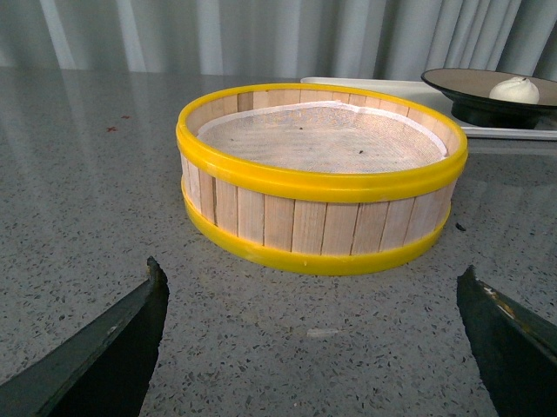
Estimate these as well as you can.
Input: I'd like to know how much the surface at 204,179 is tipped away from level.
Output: 87°
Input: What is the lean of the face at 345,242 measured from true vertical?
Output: 2°
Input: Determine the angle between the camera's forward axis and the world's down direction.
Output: 58°
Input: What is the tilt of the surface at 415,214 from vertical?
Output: 1°
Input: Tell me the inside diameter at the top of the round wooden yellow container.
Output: 21cm
